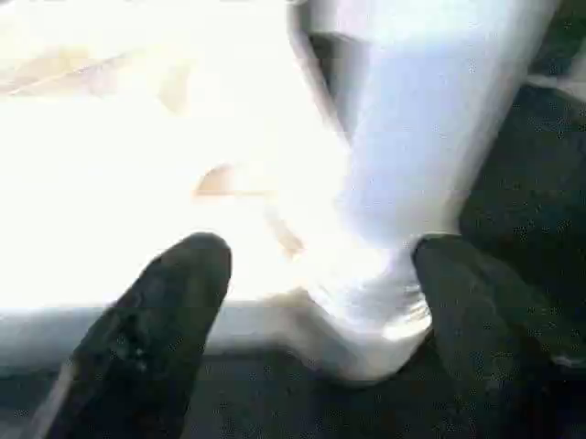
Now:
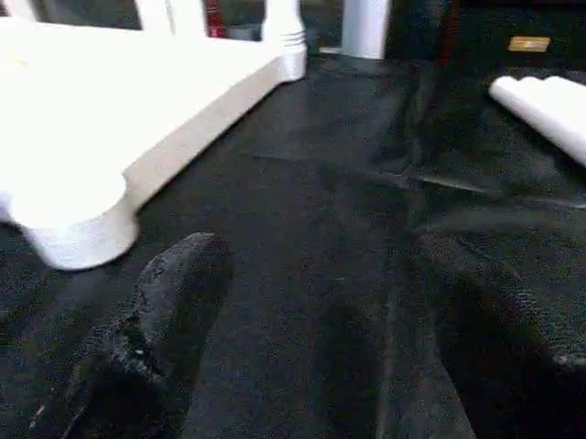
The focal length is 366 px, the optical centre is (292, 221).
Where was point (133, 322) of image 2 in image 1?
on the gripper
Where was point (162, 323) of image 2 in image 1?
on the gripper
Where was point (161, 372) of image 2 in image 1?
on the gripper
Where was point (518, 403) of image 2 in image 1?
on the gripper
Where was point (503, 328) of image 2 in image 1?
on the gripper
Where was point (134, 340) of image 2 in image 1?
on the gripper
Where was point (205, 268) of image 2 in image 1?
on the gripper
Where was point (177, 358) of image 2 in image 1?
on the gripper
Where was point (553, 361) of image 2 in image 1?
on the gripper
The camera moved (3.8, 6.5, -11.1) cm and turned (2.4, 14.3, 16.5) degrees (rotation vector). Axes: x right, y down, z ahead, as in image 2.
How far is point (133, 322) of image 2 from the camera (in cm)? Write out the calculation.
Same point in image 1: it moves with the camera, so can't triangulate
Estimated depth ≈ 6.2 cm
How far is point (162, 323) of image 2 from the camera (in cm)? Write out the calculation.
Same point in image 1: it moves with the camera, so can't triangulate
Estimated depth ≈ 6.4 cm
